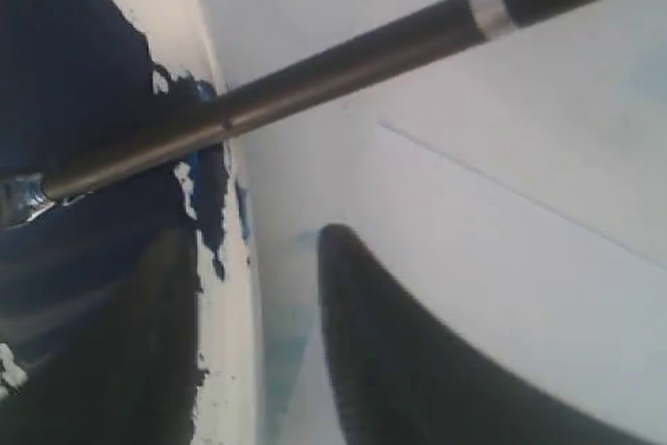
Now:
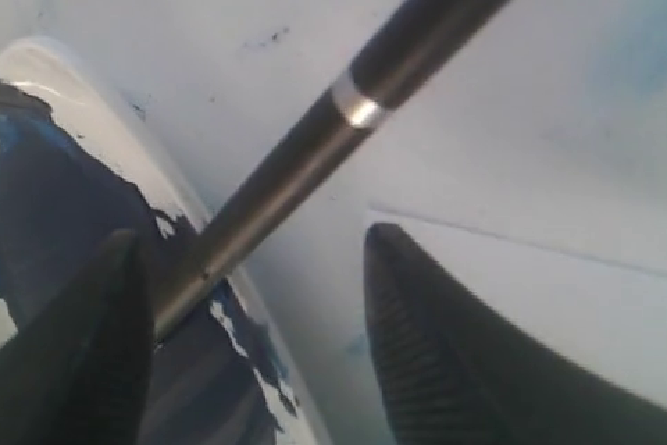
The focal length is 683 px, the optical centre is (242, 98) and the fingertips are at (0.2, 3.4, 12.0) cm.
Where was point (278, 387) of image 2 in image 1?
[216, 252]
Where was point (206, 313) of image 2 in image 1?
[168, 171]
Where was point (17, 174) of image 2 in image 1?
out of view
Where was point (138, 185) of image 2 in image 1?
[147, 37]
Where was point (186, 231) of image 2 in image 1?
[187, 95]
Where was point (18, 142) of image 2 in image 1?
out of view
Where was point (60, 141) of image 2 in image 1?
out of view
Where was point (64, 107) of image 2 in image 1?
out of view
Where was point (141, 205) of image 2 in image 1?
[142, 56]
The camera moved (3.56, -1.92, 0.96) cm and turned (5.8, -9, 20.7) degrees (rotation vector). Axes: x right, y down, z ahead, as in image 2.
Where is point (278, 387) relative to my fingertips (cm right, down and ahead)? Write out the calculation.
Match in image 1: (216, 252)
Lens distortion: small
With the camera's turn undone = (216, 252) rotated by (-5.8, 9, -20.7) degrees = (394, 307)
Shift in x = 394 - 278 = 116 px
Pixels from centre = 394 - 242 = 152 px
Depth = (focal length · move right - pixels from centre · move ahead) / shift = (683 · 3.56 - 152 · 0.96) / 116 = (2431.48 - 145.92) / 116 = 2285.56 / 116 = 19.7 cm
Right of the camera = (x - centre x) · depth / focal length = (278 - 242) · 19.7 / 683 = 1.0 cm
Down from the camera = (y - centre y) · depth / focal length = (387 - 98) · 19.7 / 683 = 8.3 cm
From the fingertips = (right, down, depth) - fingertips = (1.0, 8.3, 19.7) - (0.2, 3.4, 12.0) = (0.8, 4.9, 7.7) cm
Would the fingertips close on that exact spot? no
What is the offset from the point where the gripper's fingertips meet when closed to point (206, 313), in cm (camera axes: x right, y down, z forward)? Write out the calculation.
Match in image 1: (168, 171)
Lens distortion: small
With the camera's turn undone = (168, 171) rotated by (-5.8, 9, -20.7) degrees = (317, 243)
Shift in x = 317 - 206 = 111 px
Pixels from centre = 317 - 242 = 75 px
Depth = (focal length · move right - pixels from centre · move ahead) / shift = (683 · 3.56 - 75 · 0.96) / 111 = (2431.48 - 72) / 111 = 2359.48 / 111 = 21.3 cm
Right of the camera = (x - centre x) · depth / focal length = (206 - 242) · 21.3 / 683 = -1.1 cm
Down from the camera = (y - centre y) · depth / focal length = (313 - 98) · 21.3 / 683 = 6.7 cm
From the fingertips = (right, down, depth) - fingertips = (-1.1, 6.7, 21.3) - (0.2, 3.4, 12.0) = (-1.3, 3.3, 9.3) cm
Would the fingertips close on that exact spot? no
